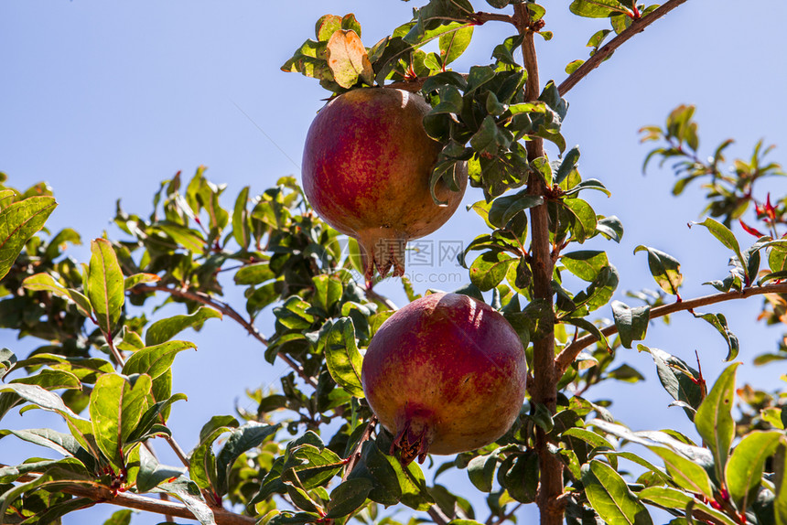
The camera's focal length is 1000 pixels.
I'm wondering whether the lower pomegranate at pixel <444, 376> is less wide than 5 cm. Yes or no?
No.
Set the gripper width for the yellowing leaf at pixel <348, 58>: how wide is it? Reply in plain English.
Roughly 2.3 cm.
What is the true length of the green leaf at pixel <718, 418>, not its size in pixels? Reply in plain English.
close to 5.1 cm
